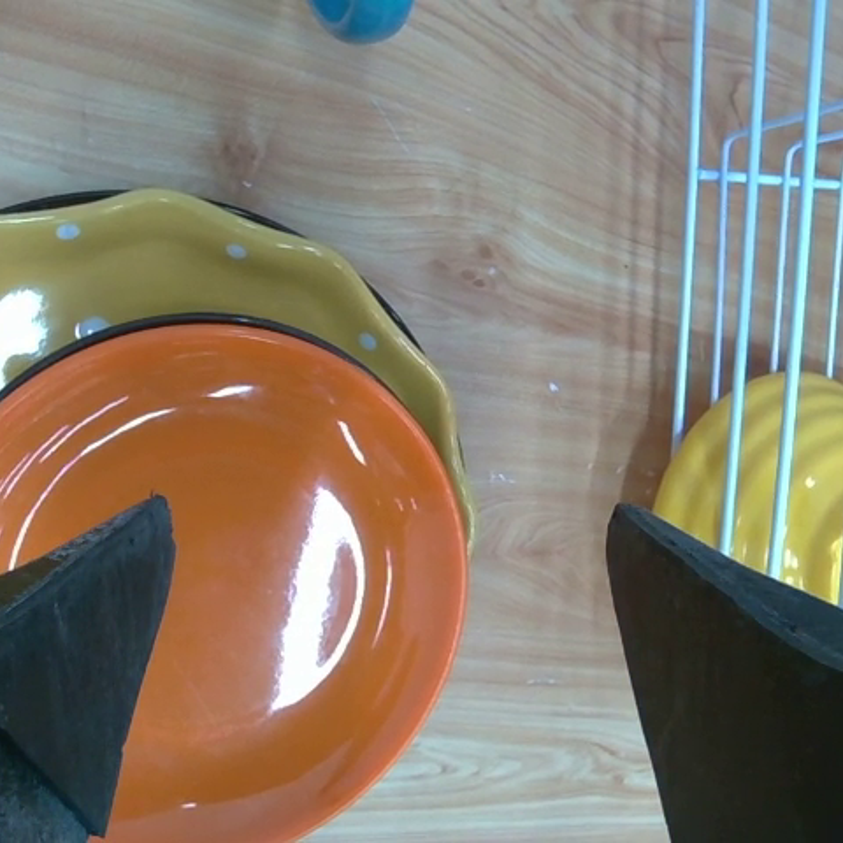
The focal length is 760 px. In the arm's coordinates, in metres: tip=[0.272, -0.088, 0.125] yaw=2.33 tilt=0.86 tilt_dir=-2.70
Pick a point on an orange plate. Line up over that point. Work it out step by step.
Orange plate: at (220, 417)
Going straight down, the gripper lands at: (302, 467)
Offset right in the picture ≈ -0.024 m
Offset up in the picture ≈ 0.015 m
Picture right, in the arm's axes = (cos(yaw), sin(yaw)) = (cos(2.33), sin(2.33)) = (-0.688, 0.725)
Picture up, in the arm's axes = (-sin(yaw), cos(yaw)) = (-0.725, -0.688)
Move = offset right × picture right + offset up × picture up = -0.024 × (-0.688, 0.725) + 0.015 × (-0.725, -0.688) = (0.006, -0.028) m
New position = tip + move = (0.272, -0.088) + (0.006, -0.028) = (0.278, -0.116) m
Distance to move = √(0.006² + (-0.028)²) = 0.029 m
Lined up before moving (within 0.02 m)? 0.029 ≥ 0.02, so no
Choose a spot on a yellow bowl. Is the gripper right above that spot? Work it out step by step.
Yellow bowl: at (691, 496)
Going straight down, the gripper lands at: (302, 467)
Offset right in the picture ≈ 0.143 m
Offset up in the picture ≈ -0.016 m
Picture right, in the arm's axes = (cos(yaw), sin(yaw)) = (cos(2.33), sin(2.33)) = (-0.688, 0.725)
Picture up, in the arm's axes = (-sin(yaw), cos(yaw)) = (-0.725, -0.688)
Move = offset right × picture right + offset up × picture up = 0.143 × (-0.688, 0.725) + (-0.016) × (-0.725, -0.688) = (-0.087, 0.115) m
New position = tip + move = (0.272, -0.088) + (-0.087, 0.115) = (0.185, 0.027) m
Distance to move = √((-0.087)² + 0.115²) = 0.144 m
Lined up (within 0.02 m)? 0.144 ≥ 0.02, so no
